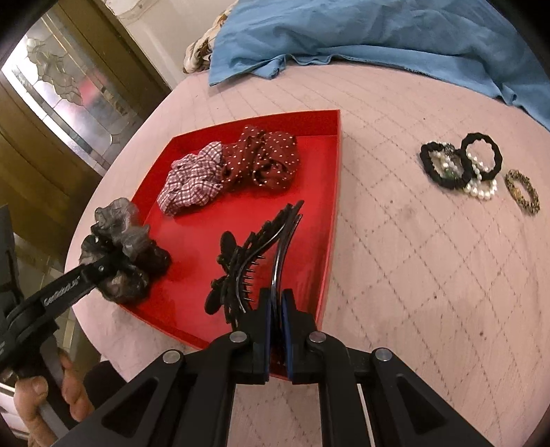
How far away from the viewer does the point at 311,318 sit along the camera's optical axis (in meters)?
0.090

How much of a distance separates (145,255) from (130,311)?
0.181 ft

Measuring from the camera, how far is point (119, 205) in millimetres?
155

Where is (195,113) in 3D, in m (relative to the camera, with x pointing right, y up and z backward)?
(-0.168, 0.238, -0.393)

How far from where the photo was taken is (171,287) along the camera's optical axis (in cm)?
17.9

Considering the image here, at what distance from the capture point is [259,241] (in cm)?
13.5

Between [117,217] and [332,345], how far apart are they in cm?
18.9

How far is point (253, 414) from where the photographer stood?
0.343ft

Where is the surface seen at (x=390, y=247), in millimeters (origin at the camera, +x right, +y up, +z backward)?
(87, -16, -143)

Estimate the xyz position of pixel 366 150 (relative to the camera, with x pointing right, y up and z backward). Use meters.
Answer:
(0.094, 0.076, -0.198)

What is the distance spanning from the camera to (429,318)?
10.6cm

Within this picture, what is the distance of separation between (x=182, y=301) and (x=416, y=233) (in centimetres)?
20.3

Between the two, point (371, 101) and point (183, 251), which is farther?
point (371, 101)

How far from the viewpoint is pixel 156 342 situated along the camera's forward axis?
154mm

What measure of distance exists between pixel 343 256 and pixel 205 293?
11.4 centimetres

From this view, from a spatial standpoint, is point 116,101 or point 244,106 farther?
point 116,101

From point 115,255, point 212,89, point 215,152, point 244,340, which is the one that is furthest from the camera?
point 212,89

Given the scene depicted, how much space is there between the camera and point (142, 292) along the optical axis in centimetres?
17.5

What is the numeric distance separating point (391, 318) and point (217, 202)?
7.35 inches

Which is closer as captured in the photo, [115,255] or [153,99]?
[115,255]

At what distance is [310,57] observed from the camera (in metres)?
0.374

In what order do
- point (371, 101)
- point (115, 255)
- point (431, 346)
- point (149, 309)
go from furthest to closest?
point (371, 101) > point (149, 309) > point (115, 255) > point (431, 346)

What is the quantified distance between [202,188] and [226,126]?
95 millimetres
